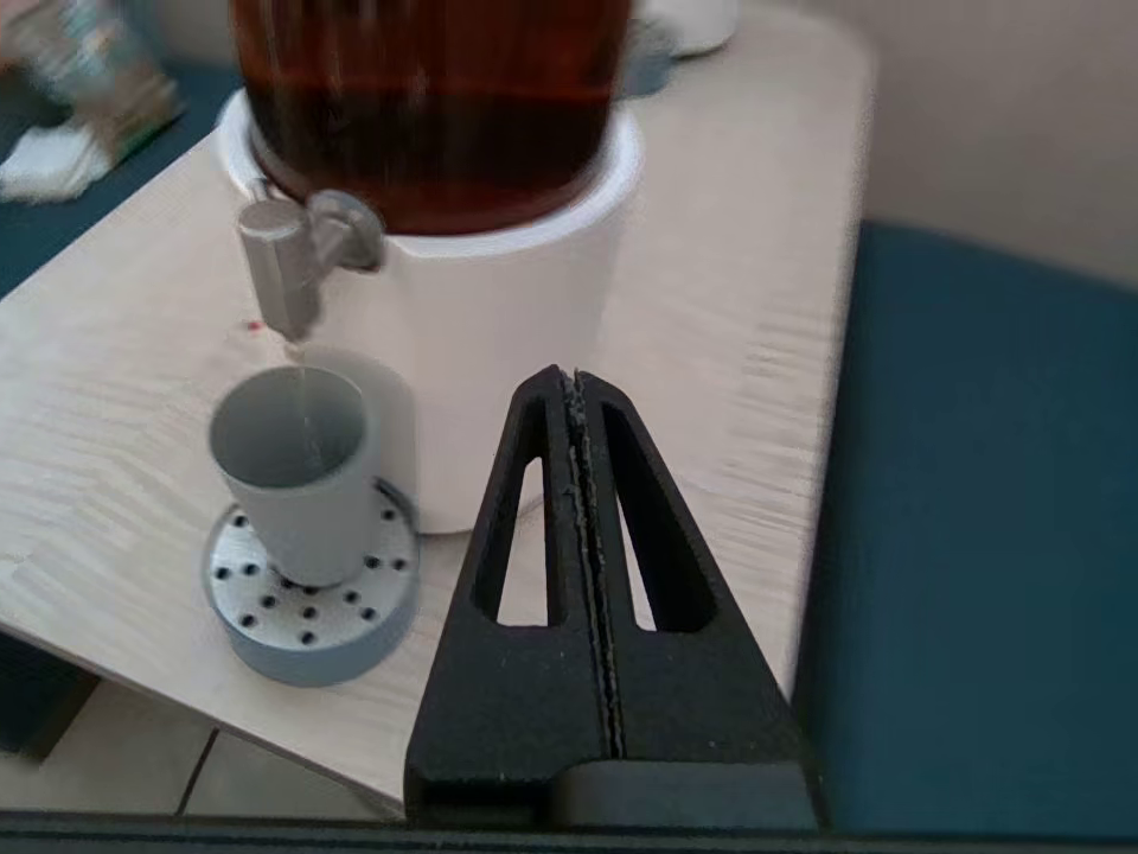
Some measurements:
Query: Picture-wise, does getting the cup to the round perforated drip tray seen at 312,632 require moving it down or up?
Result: down
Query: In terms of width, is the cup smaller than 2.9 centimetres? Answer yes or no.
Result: no
